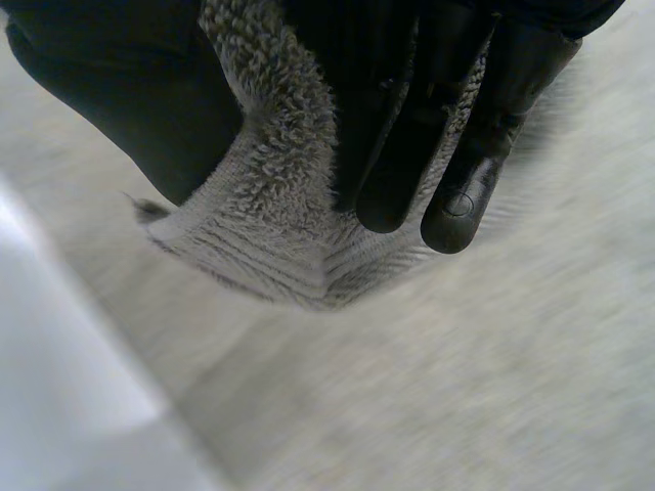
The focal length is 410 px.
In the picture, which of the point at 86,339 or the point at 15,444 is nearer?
the point at 15,444

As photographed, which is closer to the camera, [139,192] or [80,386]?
[80,386]

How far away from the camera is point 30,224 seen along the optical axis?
0.62 meters

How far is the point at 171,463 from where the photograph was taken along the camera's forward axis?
49.6 cm

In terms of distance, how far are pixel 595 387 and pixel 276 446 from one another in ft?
1.37

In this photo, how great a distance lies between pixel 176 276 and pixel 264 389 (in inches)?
8.10

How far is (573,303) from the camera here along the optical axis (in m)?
0.52

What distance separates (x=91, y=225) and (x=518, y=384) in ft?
2.14

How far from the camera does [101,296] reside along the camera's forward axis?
600 millimetres

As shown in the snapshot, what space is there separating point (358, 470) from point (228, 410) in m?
0.19

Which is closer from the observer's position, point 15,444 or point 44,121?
point 15,444

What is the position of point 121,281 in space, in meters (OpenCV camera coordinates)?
(-0.303, 0.059, 0.600)

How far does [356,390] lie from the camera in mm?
539

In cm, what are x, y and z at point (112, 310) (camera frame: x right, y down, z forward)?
(-31.5, 10.2, 59.5)

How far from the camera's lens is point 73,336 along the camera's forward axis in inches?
20.24

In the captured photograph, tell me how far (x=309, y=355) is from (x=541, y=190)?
0.39 m

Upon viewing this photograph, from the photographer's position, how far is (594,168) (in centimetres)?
53.7

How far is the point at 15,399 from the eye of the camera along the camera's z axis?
384mm

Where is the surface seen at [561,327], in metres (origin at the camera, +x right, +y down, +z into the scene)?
(0.307, 0.111, 0.518)

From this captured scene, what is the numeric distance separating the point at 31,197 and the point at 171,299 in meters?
0.29

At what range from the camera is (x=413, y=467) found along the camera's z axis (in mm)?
518
